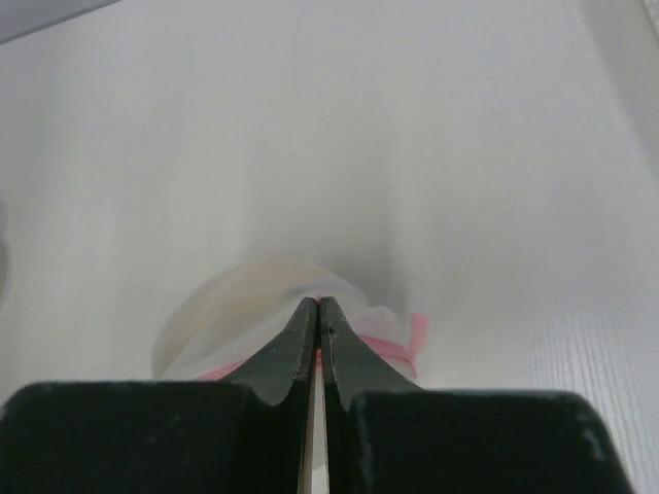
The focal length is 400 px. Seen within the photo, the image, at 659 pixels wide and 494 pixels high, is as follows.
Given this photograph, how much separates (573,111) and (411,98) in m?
0.127

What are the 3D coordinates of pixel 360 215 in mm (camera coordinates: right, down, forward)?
(27, -30, 347)

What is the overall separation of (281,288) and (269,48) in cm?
25.3

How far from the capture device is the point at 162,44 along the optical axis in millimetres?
480

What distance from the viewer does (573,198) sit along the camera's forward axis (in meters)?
0.293

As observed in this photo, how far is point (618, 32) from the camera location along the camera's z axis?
12.07 inches

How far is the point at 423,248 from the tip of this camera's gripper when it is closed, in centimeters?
19.2

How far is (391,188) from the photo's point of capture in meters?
0.342

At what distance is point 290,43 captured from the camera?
41.3 centimetres

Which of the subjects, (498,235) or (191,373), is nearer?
(498,235)

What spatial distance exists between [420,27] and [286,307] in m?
0.283

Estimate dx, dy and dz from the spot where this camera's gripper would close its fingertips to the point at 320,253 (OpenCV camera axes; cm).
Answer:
(-0.4, -1.7, 20.3)

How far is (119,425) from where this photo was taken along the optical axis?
0.032m

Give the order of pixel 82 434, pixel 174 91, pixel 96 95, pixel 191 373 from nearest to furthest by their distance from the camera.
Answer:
pixel 82 434 < pixel 191 373 < pixel 174 91 < pixel 96 95

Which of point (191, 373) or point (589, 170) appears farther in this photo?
point (191, 373)

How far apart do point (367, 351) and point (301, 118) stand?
0.331 metres

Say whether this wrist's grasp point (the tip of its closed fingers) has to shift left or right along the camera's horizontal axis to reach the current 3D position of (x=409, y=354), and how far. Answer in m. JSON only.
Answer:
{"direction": "right", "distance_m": 0.065}

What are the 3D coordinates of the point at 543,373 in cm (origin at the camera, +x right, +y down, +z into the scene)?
(14.8, 8.5, 27.7)

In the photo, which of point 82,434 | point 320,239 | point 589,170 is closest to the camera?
point 82,434

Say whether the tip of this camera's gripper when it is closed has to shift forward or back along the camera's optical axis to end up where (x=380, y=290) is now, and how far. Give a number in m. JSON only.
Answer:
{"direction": "forward", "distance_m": 0.179}

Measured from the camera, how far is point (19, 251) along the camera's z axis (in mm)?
490

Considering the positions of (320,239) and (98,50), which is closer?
(320,239)

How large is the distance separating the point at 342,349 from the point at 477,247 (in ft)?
0.793

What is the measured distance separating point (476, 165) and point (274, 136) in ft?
0.628

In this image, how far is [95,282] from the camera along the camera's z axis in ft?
1.430

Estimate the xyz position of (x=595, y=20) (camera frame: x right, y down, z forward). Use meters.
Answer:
(0.210, -0.182, 0.314)

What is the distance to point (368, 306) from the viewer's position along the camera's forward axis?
1.072 feet
